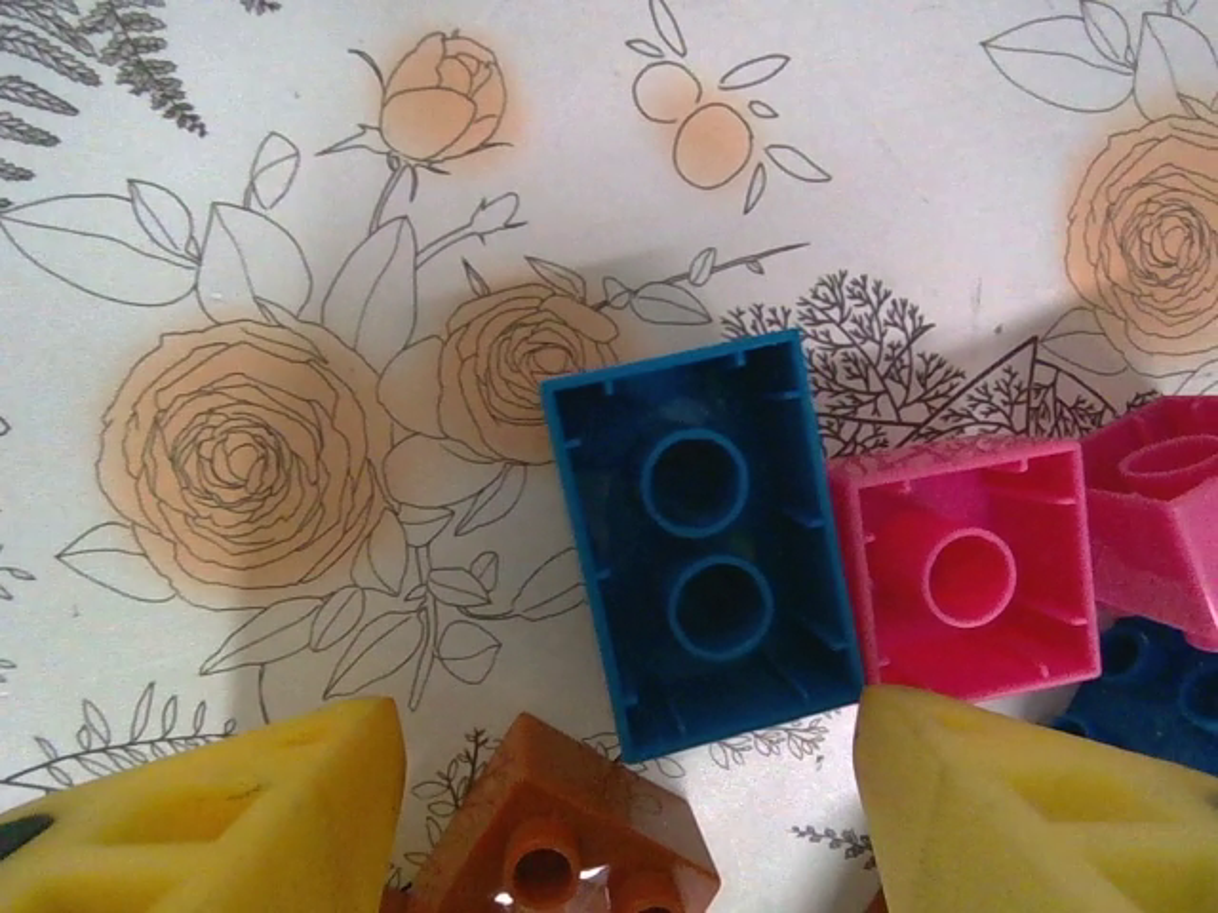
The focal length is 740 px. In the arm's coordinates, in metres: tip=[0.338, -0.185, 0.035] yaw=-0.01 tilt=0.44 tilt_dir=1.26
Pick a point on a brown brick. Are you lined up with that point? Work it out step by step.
Brown brick: at (560, 856)
Going straight down, the gripper lands at: (629, 728)
Gap right in the image ≈ -0.009 m
Gap up in the image ≈ -0.015 m
Image right, in the arm's axes = (cos(yaw), sin(yaw)) = (cos(-0.01), sin(-0.01)) = (1.000, -0.010)
Image up, in the arm's axes = (-sin(yaw), cos(yaw)) = (0.010, 1.000)
Move = gap right × image right + gap up × image up = -0.009 × (1.000, -0.010) + (-0.015) × (0.010, 1.000) = (-0.009, -0.015) m
Goal = tip + move = (0.338, -0.185) + (-0.009, -0.015) = (0.329, -0.200) m
Length of the move = √((-0.009)² + (-0.015)²) = 0.017 m
Lined up (within 0.02 m)? 0.017 < 0.02, so yes
